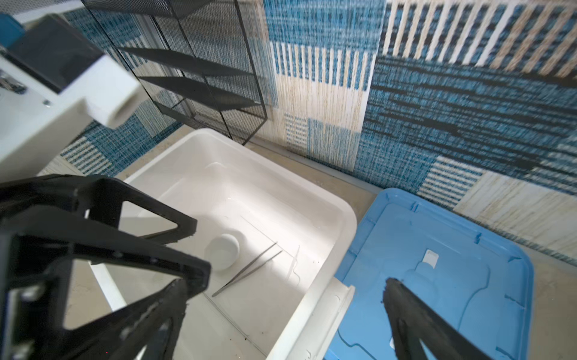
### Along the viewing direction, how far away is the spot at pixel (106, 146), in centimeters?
61.1 cm

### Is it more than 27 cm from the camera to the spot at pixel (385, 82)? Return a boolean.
true

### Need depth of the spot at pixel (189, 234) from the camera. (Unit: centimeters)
19.3 cm

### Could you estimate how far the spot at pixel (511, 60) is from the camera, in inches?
9.5 in

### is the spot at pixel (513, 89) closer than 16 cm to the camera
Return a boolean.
false

